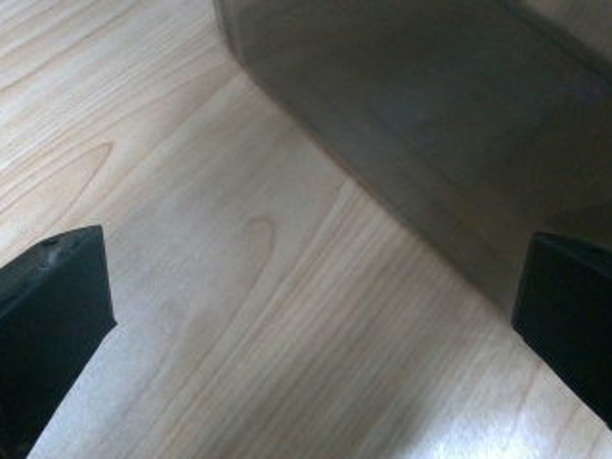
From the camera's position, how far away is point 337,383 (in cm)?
12.6

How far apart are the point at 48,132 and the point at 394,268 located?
13.6 centimetres

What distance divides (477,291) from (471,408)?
37mm

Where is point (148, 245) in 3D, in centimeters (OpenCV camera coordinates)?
(-5.3, 0.5, 13.6)

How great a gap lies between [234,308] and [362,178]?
66mm

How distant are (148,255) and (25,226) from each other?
44mm

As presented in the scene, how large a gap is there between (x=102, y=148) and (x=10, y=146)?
0.111 feet

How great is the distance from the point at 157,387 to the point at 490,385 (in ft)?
0.331

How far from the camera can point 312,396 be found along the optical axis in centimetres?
12.4

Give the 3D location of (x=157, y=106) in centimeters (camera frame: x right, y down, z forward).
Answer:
(-5.8, -4.8, 15.7)

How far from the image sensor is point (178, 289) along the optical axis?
5.17 inches

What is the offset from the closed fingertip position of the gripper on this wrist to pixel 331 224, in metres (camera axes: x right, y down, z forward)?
(0.008, -0.009, 0.032)

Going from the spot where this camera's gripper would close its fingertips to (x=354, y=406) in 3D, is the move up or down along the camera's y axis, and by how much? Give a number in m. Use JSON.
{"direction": "down", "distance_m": 0.045}

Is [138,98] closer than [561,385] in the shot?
No

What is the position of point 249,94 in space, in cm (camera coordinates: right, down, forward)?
(-2.3, -5.4, 16.4)

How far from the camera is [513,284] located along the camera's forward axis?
0.126 m

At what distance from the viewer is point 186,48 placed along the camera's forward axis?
17.0 centimetres

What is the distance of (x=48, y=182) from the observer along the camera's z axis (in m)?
0.140

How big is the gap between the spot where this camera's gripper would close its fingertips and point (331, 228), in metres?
0.033

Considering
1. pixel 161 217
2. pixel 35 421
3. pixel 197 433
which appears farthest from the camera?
pixel 161 217

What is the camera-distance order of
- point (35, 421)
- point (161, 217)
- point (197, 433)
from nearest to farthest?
point (35, 421)
point (197, 433)
point (161, 217)

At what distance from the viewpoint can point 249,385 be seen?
0.123 meters

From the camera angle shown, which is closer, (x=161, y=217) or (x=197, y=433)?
(x=197, y=433)

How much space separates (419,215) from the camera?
0.474 ft

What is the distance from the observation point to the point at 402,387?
0.420ft

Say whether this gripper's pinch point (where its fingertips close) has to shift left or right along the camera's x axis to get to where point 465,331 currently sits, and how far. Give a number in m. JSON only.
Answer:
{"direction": "right", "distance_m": 0.050}
